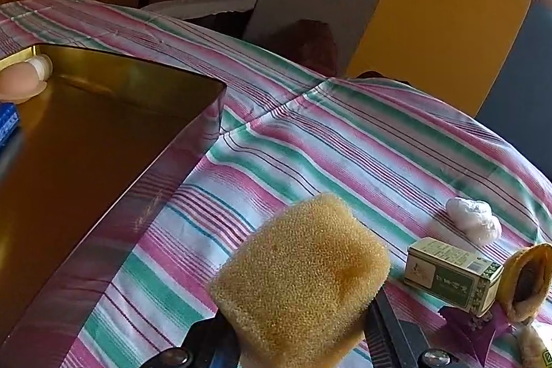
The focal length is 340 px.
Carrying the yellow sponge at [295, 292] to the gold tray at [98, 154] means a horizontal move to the left in the frame.
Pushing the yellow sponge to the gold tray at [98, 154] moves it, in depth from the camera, farther
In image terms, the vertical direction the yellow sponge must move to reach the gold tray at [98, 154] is up.
